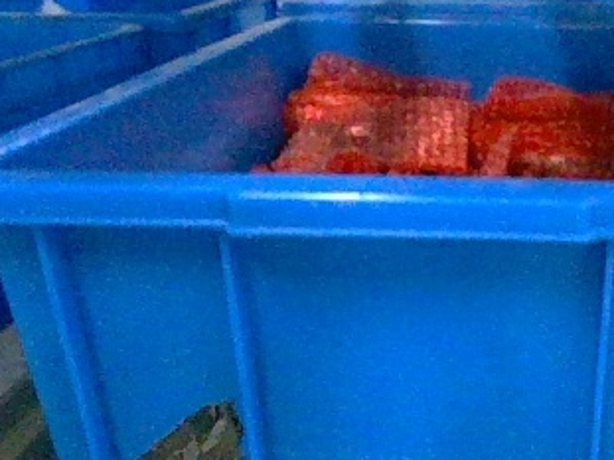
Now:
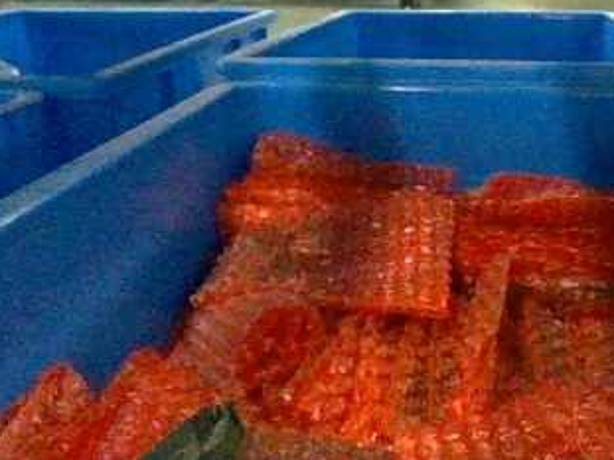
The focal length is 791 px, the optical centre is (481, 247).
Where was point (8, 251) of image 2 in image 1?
[172, 94]
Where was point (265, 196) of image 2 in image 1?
[320, 100]
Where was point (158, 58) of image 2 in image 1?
[222, 5]
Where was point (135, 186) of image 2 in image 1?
[235, 74]
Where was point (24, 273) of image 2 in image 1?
[179, 112]
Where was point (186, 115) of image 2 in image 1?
[264, 32]
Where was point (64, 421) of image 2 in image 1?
hidden
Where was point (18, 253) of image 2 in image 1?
[176, 97]
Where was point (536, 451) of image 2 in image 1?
hidden
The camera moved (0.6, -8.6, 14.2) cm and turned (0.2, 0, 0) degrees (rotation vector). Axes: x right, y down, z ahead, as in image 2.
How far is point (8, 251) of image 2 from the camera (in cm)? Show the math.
Same point in image 1: (172, 94)
Lens distortion: small
With the camera's turn undone = (172, 94) rotated by (-0.2, 0, 0) degrees = (172, 97)
Disparity in x = 172 - 8 = 164 px
Pixels from centre = 172 - 481 = -309 px
Depth = (focal length * move right - pixels from centre * move ahead) / disparity = (791 * 0.6 - (-309) * 14.2) / 164 = (474.6 - (-4387.8)) / 164 = 4862.4 / 164 = 29.6 cm
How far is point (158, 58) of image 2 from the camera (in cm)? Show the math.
Same point in image 1: (222, 5)
Lens distortion: small
With the camera's turn undone = (222, 5) rotated by (-0.2, 0, 0) degrees = (222, 8)
Disparity in x = 222 - 158 = 64 px
Pixels from centre = 222 - 481 = -259 px
Depth = (focal length * move right - pixels from centre * move ahead) / disparity = (791 * 0.6 - (-259) * 14.2) / 64 = (474.6 - (-3677.8)) / 64 = 4152.4 / 64 = 64.9 cm
